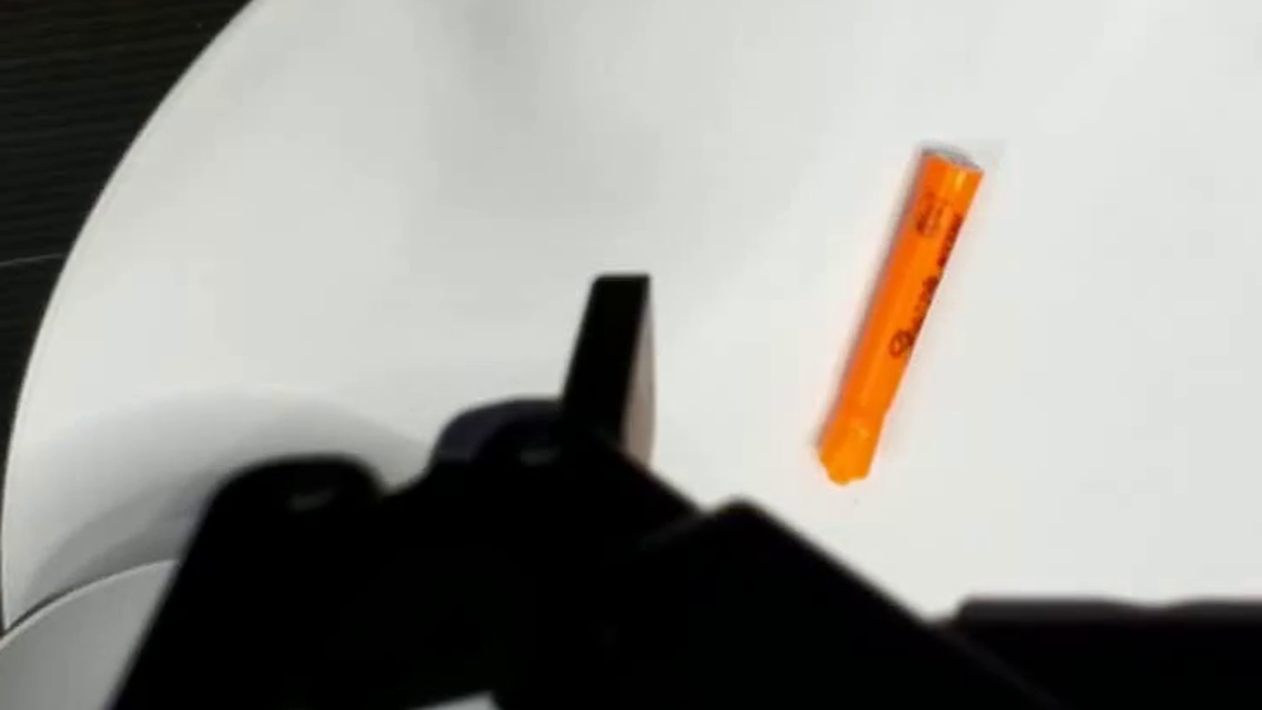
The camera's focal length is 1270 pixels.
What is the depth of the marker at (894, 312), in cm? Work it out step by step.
True span ~ 11.7 cm
Opposite edges: (831, 478), (956, 154)
Span in the image = sqrt((956 - 831)**2 + (478 - 154)**2) = 347 px
Distance from the camera = focal length * true span / span in the image = 1270 * 11.7 / 347 = 42.8 cm
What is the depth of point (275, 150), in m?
0.383
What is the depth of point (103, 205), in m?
0.379
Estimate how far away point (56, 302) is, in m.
0.385
